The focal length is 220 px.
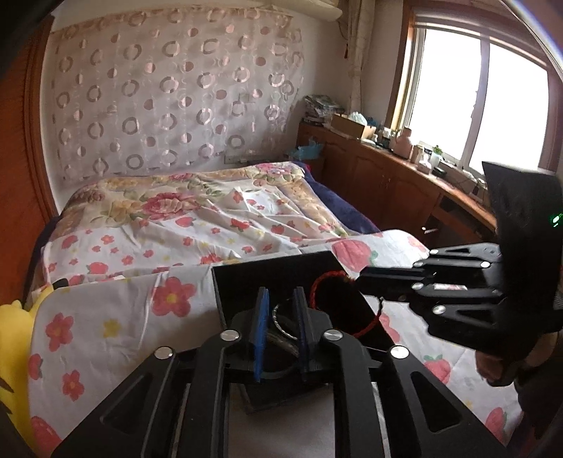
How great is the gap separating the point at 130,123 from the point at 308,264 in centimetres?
183.5

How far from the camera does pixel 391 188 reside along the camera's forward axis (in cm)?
130.1

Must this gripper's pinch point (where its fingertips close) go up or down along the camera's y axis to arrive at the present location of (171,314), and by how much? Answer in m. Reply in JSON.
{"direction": "down", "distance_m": 0.045}

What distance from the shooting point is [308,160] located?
1.712m

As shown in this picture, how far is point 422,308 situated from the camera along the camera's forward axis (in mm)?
107

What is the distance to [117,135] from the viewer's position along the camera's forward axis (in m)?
1.210

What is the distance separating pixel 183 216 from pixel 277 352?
744 millimetres

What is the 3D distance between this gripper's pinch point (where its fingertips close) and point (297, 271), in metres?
0.095

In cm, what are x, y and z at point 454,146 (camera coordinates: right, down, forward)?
(138.8, -75.0, 119.5)

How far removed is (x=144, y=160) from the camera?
1.471 meters

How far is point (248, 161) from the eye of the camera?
195.1 centimetres

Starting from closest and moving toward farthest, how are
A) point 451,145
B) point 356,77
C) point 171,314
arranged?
point 171,314
point 451,145
point 356,77

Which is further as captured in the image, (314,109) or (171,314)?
(314,109)

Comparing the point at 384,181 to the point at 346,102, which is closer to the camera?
the point at 384,181

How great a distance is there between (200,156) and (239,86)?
0.711 meters

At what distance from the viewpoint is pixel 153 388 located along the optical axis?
4.7cm

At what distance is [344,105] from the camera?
1.783 metres

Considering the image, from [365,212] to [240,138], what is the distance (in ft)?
4.117

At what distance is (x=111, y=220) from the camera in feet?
2.226

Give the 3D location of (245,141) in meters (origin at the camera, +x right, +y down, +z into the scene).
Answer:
(-0.329, -0.900, 1.819)

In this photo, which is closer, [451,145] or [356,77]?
[451,145]

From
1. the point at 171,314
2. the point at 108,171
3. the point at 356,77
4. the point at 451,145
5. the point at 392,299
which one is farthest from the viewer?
the point at 356,77

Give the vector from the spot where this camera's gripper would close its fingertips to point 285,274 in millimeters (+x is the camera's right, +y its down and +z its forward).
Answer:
(5, 1, 88)

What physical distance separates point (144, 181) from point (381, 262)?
1157 mm

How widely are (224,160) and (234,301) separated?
6.265ft

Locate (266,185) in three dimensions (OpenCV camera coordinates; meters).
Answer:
(-0.074, -0.280, 1.108)

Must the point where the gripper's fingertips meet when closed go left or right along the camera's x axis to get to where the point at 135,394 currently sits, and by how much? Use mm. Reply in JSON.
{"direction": "left", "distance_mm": 46}
